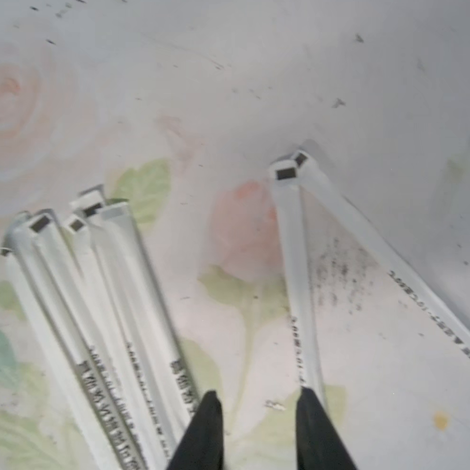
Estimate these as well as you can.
Is the single straw seen at <299, 295> on the gripper's line, within 5 centimeters?
a. No
b. Yes
Answer:
b.
How far in front of the tool tip does the single straw seen at <299, 295> sit along the gripper's pointing direction, ignoring sideways offset?
a. 3 centimeters
b. 6 centimeters
Answer:
b.
